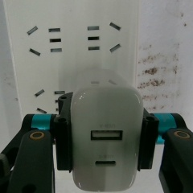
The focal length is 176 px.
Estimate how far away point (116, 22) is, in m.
0.11
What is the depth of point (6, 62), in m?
0.14
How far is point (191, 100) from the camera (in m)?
0.16
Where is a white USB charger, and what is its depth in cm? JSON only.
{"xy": [105, 139], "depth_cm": 7.6}
